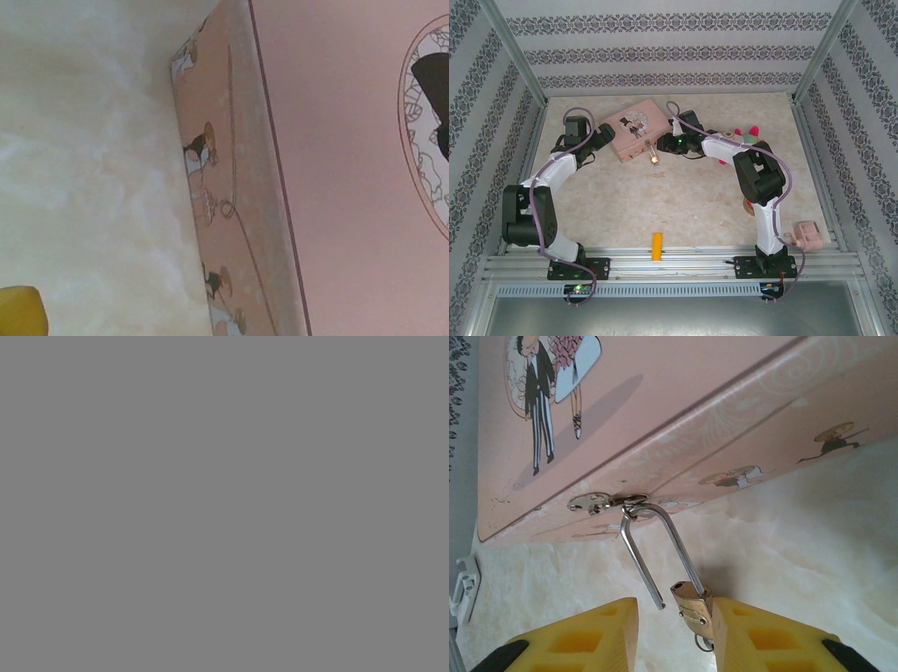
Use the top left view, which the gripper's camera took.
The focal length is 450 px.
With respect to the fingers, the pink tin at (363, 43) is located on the right.
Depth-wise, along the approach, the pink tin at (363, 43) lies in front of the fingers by 0.107 meters.
